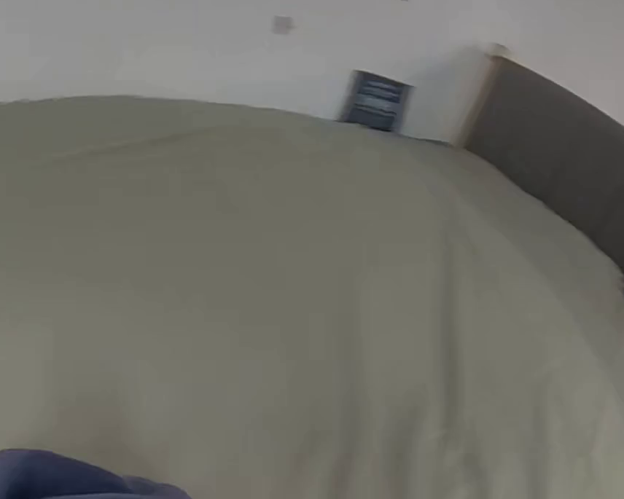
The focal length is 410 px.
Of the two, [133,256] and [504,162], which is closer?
[133,256]

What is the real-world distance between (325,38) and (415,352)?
796mm

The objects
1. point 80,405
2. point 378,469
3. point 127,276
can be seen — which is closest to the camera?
point 80,405

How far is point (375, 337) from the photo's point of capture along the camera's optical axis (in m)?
0.36

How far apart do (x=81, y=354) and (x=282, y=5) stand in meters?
0.88

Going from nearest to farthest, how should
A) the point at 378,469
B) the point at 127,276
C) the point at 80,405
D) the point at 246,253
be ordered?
the point at 80,405 < the point at 378,469 < the point at 127,276 < the point at 246,253

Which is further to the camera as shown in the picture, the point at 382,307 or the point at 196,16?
the point at 196,16

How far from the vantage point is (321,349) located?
0.32m

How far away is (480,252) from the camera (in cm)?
62.7

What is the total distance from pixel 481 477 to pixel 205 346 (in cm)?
24.2

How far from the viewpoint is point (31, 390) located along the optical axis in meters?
0.20

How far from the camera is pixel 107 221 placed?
36.6 cm

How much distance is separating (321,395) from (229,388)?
0.225ft

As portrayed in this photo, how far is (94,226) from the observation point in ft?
1.16

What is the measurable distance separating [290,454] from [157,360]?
0.11m

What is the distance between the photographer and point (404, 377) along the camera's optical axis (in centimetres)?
33.7

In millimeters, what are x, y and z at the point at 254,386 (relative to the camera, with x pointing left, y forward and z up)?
(37, 268, -92)

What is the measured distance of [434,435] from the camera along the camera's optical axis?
11.74 inches

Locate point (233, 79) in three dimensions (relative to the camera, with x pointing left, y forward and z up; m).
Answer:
(0.151, 0.894, 0.389)

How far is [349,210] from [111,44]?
0.59 metres

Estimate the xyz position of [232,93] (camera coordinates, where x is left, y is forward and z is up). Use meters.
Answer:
(0.157, 0.908, 0.359)

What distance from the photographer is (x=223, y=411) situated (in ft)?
0.79

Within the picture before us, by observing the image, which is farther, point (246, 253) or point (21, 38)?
point (21, 38)
